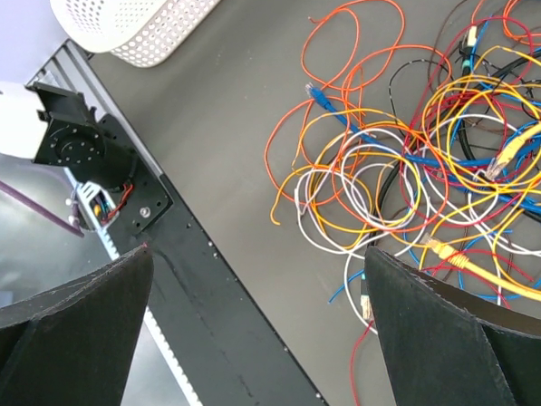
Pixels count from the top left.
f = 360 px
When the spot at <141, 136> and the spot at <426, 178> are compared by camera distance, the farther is the spot at <141, 136>.
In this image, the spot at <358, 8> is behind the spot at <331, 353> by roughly 7.8cm.
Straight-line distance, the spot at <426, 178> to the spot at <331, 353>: 19.9cm.
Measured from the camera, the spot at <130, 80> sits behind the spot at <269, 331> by 17.0cm.
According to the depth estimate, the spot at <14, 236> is 56.3cm from the camera.
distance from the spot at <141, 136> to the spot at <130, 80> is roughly 10.5cm
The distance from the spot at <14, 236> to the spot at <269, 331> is 45.9cm.
